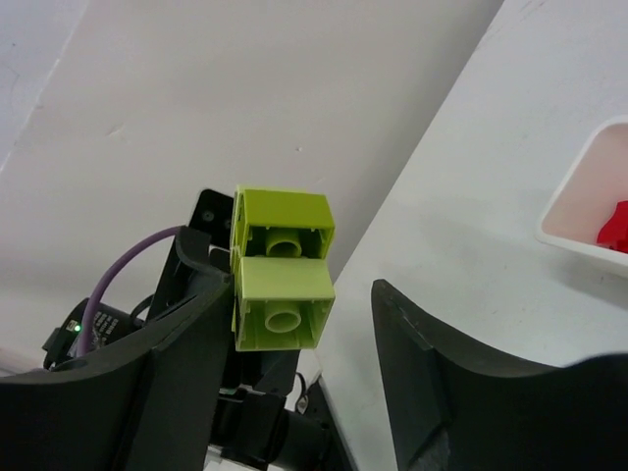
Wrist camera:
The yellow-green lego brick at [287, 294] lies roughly 2.1 cm from the fingertips.
